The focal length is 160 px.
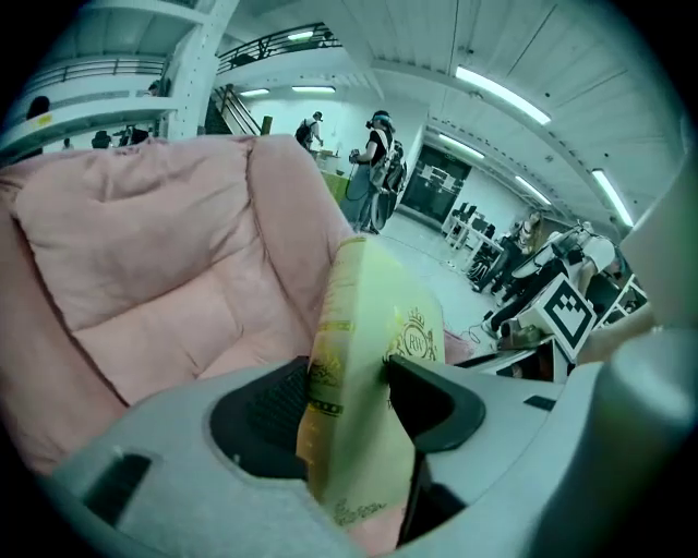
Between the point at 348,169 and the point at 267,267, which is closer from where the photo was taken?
the point at 267,267

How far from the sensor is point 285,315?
339 mm

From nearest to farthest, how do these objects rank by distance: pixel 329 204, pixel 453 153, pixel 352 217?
pixel 329 204
pixel 352 217
pixel 453 153

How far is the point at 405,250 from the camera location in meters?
2.90

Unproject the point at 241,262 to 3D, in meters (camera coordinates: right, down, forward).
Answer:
(-0.203, -0.028, 0.279)

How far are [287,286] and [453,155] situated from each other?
6.86 metres

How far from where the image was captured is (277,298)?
0.33 meters

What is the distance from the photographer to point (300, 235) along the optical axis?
1.073ft

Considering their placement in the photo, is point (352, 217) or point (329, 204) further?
point (352, 217)

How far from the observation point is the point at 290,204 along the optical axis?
1.007 ft

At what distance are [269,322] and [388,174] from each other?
204.3cm

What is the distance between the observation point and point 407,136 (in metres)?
2.91

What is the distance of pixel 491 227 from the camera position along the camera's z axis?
4112 mm

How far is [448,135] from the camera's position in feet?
10.22

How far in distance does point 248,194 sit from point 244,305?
0.21 metres

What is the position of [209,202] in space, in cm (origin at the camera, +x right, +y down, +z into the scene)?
(-21.6, -11.7, 19.8)

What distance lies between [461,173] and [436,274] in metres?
4.79

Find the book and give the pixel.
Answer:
(371,326)
